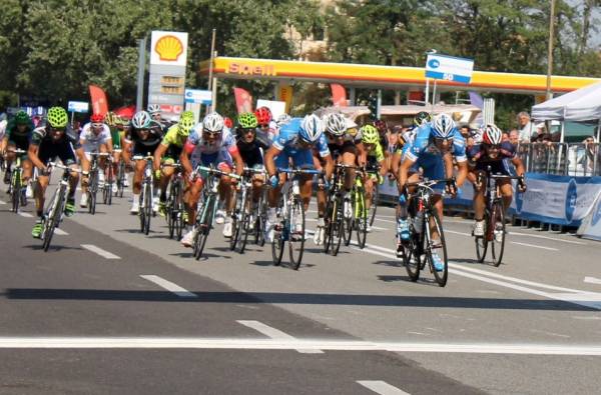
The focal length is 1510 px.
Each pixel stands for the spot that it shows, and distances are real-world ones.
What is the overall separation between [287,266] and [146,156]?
6019 millimetres

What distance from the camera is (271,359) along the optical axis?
865cm

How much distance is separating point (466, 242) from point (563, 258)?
8.03 feet

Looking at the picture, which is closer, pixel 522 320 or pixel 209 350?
pixel 209 350

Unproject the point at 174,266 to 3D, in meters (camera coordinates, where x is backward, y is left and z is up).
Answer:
(-15.02, 1.25, -0.69)

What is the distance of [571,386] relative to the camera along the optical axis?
8195mm

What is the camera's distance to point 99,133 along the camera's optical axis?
26.9 metres

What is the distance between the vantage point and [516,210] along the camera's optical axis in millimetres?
28578

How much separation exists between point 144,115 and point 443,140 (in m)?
7.44

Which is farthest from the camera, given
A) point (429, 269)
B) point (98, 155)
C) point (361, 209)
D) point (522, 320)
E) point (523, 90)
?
point (523, 90)

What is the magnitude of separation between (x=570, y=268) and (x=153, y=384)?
11046mm

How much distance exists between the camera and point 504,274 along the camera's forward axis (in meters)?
16.2

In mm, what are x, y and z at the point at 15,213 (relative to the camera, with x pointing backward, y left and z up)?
(-23750, 4479, -252)

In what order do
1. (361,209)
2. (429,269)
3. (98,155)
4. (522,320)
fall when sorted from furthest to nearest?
(98,155), (361,209), (429,269), (522,320)

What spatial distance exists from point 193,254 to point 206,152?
1.24 metres

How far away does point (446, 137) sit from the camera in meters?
14.7

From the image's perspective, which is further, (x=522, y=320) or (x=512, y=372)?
(x=522, y=320)

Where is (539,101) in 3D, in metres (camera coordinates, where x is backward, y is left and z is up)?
(-69.19, -10.94, 4.40)

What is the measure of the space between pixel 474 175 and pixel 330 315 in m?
6.67

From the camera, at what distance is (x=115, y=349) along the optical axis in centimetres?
877

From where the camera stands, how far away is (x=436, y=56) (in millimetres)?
37969

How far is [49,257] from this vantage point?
15625 millimetres

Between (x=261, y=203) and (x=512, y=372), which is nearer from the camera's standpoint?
(x=512, y=372)
